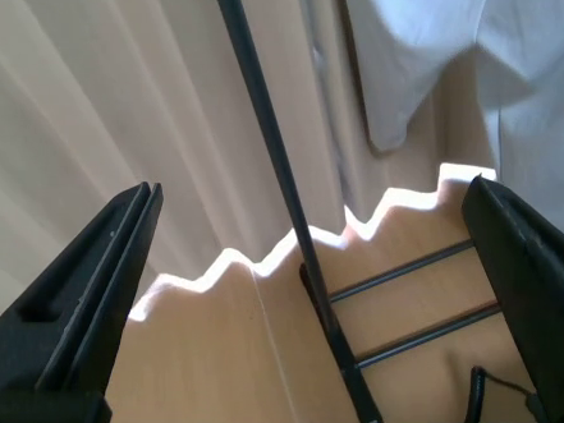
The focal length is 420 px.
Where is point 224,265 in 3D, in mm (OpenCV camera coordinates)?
(-154, 139, 1082)

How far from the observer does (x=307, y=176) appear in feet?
3.052

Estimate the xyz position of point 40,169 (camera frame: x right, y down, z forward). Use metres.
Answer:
(-0.452, -0.079, 0.770)

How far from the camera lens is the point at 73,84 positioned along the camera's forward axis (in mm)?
663

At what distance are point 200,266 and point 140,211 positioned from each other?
3.115ft

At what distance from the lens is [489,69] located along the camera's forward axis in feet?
1.541

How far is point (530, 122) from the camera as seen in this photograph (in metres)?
0.501

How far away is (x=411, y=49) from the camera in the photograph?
20.11 inches

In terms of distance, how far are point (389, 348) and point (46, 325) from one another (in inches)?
33.01

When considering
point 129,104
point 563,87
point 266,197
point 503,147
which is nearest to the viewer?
point 563,87

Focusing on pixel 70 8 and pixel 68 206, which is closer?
pixel 70 8

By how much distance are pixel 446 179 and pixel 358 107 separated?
408mm

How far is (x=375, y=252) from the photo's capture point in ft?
3.302

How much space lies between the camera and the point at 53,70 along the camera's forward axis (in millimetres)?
647

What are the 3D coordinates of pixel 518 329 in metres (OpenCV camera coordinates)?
(0.070, 0.035, 0.124)

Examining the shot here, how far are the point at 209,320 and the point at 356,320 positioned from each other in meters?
0.348

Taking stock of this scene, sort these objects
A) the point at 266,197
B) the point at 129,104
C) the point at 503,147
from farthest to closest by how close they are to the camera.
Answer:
the point at 266,197 > the point at 129,104 > the point at 503,147

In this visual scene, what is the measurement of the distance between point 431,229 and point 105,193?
74.1 cm

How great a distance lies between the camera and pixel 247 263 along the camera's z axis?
1.068 m

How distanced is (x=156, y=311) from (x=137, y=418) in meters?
0.253

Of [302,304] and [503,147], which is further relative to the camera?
[302,304]

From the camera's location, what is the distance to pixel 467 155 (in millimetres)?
1044

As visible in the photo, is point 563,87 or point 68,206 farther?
point 68,206
